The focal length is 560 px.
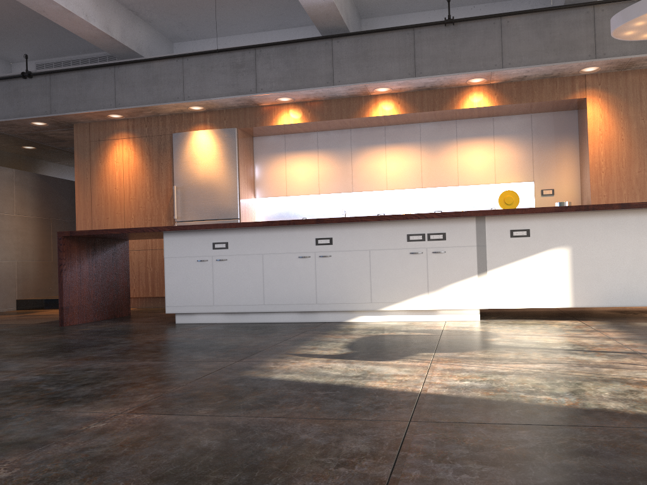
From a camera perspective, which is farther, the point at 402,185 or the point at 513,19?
the point at 402,185

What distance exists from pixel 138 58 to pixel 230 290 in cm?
394

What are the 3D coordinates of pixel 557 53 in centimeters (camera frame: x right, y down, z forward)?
(237, -227, 631)

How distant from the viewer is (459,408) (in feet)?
6.68

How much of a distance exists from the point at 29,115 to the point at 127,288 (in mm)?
3136

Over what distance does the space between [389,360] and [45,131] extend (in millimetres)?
7731

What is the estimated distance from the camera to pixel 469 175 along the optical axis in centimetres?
752

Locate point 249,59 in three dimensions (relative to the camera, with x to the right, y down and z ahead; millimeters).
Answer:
(-1246, -2483, 7097)

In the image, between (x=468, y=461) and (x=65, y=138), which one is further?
(x=65, y=138)

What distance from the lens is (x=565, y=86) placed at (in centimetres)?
676

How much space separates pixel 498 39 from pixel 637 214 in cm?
289

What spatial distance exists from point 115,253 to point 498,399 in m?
5.48

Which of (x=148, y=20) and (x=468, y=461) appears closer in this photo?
(x=468, y=461)

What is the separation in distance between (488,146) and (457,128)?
485mm

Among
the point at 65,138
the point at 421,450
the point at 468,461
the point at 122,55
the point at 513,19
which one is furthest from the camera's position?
the point at 65,138

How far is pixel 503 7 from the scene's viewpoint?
7.45m

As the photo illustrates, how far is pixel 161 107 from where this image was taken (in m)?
7.47

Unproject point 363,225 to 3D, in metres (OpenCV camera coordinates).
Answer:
(0.15, -0.26, 5.12)

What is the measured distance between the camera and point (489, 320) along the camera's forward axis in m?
4.93

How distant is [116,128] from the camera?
8.04 m

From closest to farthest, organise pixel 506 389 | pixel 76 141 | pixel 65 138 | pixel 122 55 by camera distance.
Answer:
1. pixel 506 389
2. pixel 122 55
3. pixel 76 141
4. pixel 65 138

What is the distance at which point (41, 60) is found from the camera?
8.96 m

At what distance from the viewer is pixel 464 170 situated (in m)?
7.53
